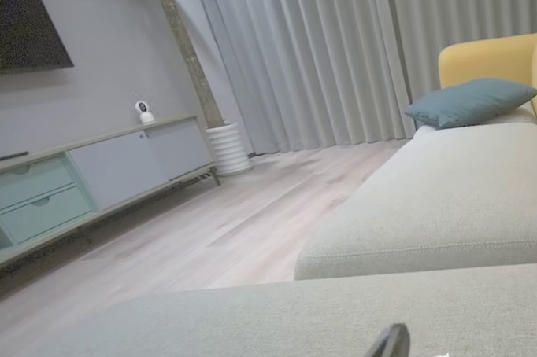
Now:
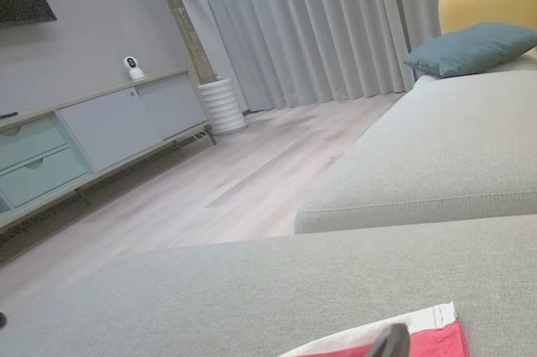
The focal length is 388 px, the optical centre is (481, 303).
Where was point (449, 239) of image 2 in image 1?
[446, 289]
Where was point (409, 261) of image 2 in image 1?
[406, 311]
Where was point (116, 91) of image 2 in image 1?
[126, 134]
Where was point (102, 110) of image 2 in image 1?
[111, 151]
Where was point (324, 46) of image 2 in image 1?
[329, 95]
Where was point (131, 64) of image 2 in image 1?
[142, 109]
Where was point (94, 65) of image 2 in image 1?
[106, 109]
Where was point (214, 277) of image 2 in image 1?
[215, 324]
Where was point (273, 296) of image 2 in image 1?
[273, 345]
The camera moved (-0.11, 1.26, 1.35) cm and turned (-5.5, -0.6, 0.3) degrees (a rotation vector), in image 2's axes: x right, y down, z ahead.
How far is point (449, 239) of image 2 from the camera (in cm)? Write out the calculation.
Match in image 1: (446, 289)
Lens distortion: small
Without the rotation = (446, 289) rotated by (5.5, 0.6, -0.3) degrees = (450, 252)
Parallax in y = 252 − 239 = 13 px
Pixels from centre = 252 − 303 = -51 px
Depth = (focal length × move down − pixels from centre × move ahead) / parallax = (388 × 1.26 − (-51) × 1.35) / 13 = (488.88 − (-68.85)) / 13 = 557.73 / 13 = 42.9 cm
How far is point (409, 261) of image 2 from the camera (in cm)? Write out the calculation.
Match in image 1: (406, 311)
Lens distortion: small
Without the rotation = (406, 311) rotated by (5.5, 0.6, -0.3) degrees = (410, 274)
Parallax in y = 274 − 261 = 13 px
Pixels from centre = 274 − 303 = -29 px
Depth = (focal length × move down − pixels from centre × move ahead) / parallax = (388 × 1.26 − (-29) × 1.35) / 13 = (488.88 − (-39.15)) / 13 = 528.03 / 13 = 40.6 cm
